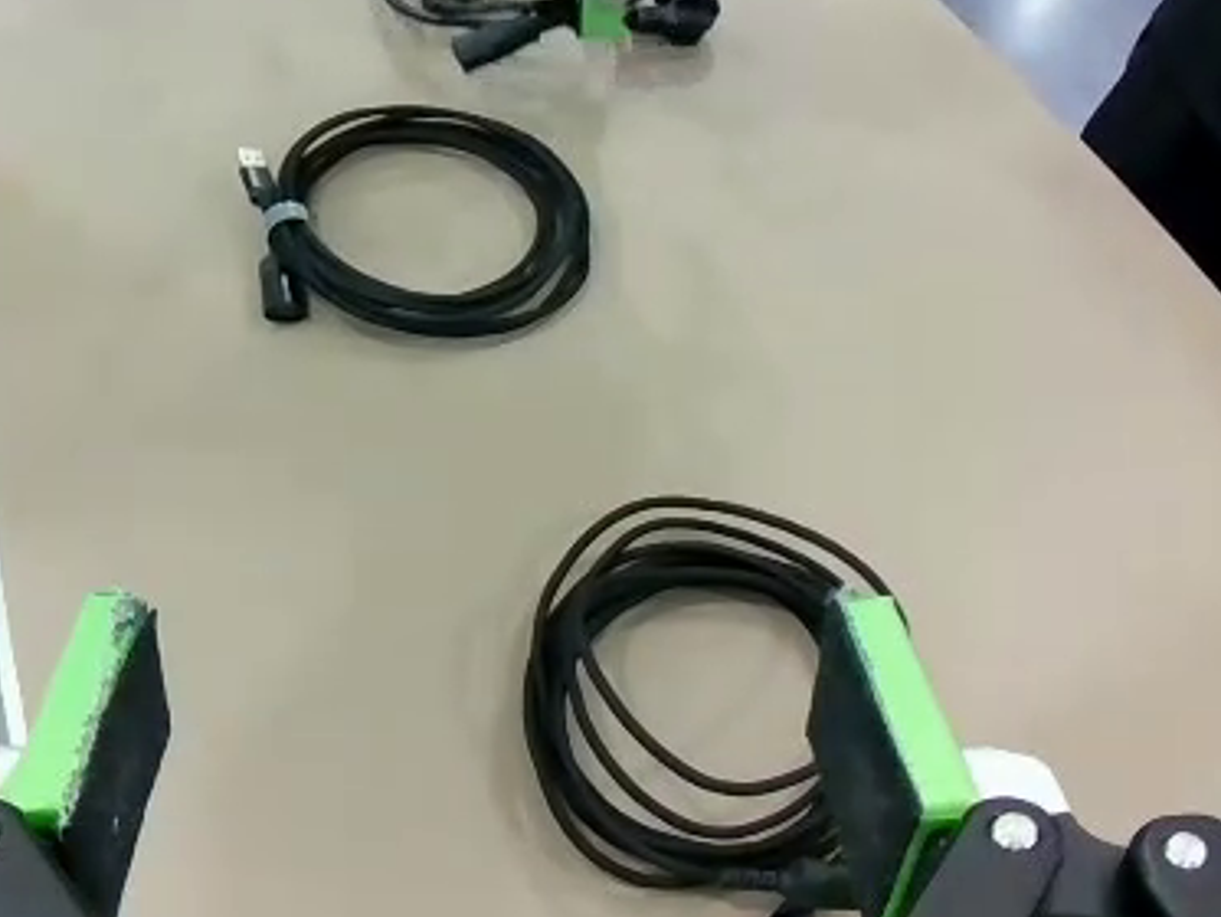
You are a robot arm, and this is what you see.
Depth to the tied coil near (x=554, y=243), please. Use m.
About 0.532 metres from the camera.
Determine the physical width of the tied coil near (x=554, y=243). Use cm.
roughly 14.9 centimetres
